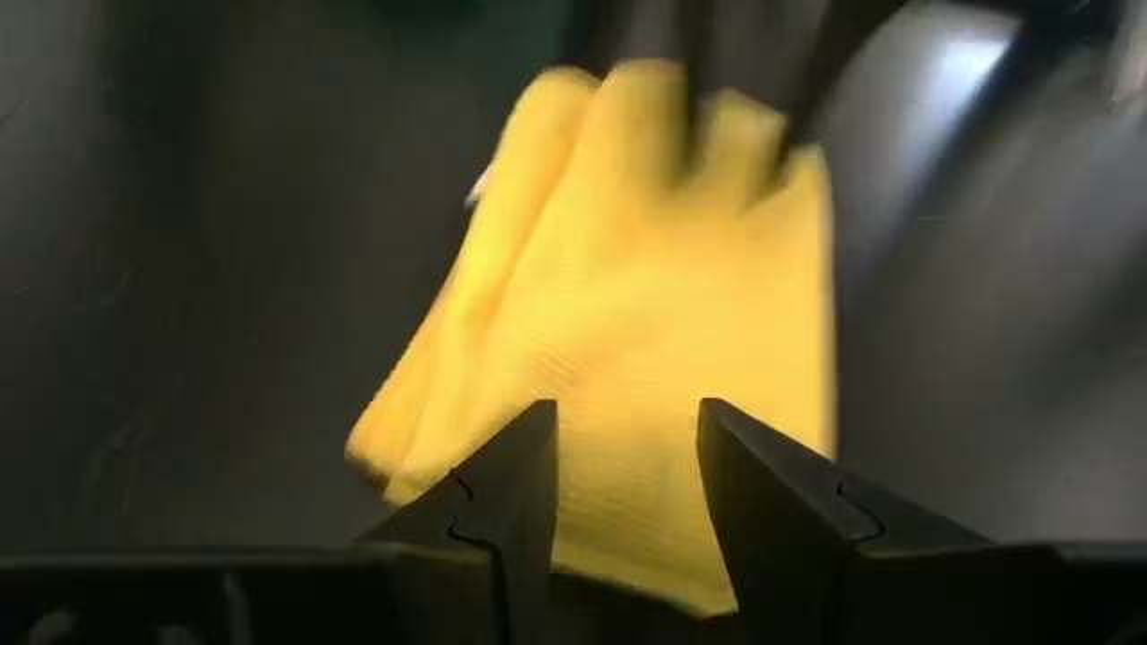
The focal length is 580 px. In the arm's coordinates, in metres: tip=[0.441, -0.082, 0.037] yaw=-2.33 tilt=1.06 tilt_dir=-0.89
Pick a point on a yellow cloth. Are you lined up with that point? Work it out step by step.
Yellow cloth: pixel (635, 298)
Spot straight below the gripper: (605, 475)
Offset right in the image ~ 0.008 m
Offset up in the image ~ 0.049 m
Image right, in the arm's axes = (cos(yaw), sin(yaw)) = (cos(-2.33), sin(-2.33)) = (-0.688, -0.725)
Image up, in the arm's axes = (-sin(yaw), cos(yaw)) = (0.725, -0.688)
Move = offset right * image right + offset up * image up = 0.008 * (-0.688, -0.725) + 0.049 * (0.725, -0.688) = (0.030, -0.040) m
Target = tip + move = (0.441, -0.082) + (0.030, -0.040) = (0.471, -0.122) m
Length of the move = sqrt(0.030**2 + (-0.040)**2) = 0.050 m
Lined up (within 0.02 m)? 0.050 >= 0.02, so no
